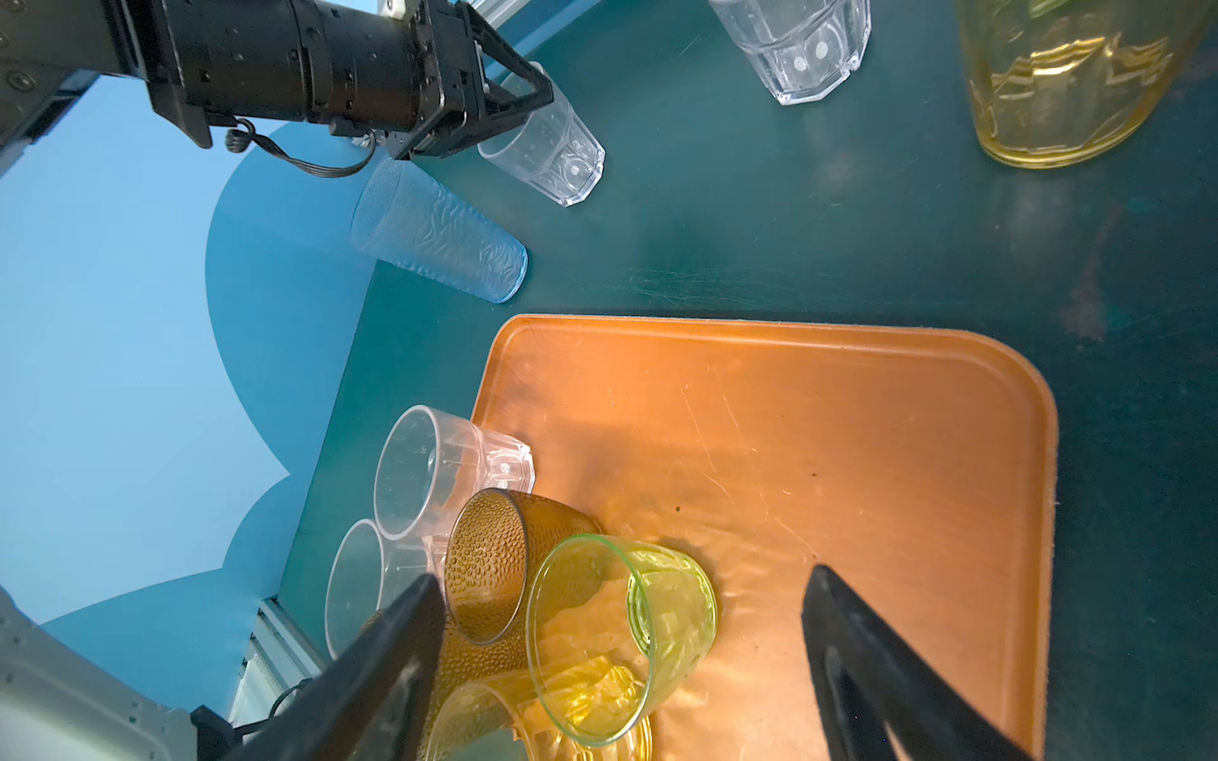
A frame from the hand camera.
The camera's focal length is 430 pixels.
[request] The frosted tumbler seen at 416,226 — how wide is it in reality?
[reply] around 7.0 centimeters
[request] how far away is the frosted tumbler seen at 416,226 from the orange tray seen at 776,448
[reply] around 30.5 centimeters
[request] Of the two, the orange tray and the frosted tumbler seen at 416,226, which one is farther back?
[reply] the frosted tumbler
